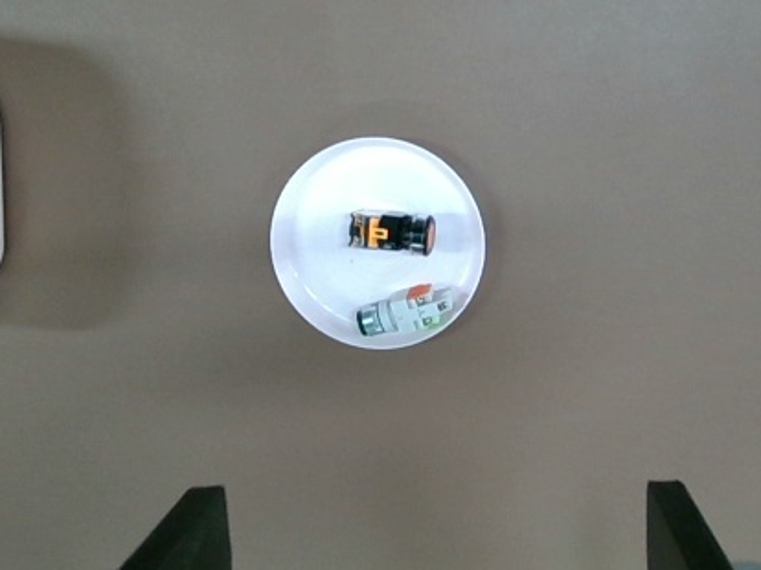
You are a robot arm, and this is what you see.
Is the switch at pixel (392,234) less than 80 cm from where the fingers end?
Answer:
Yes.
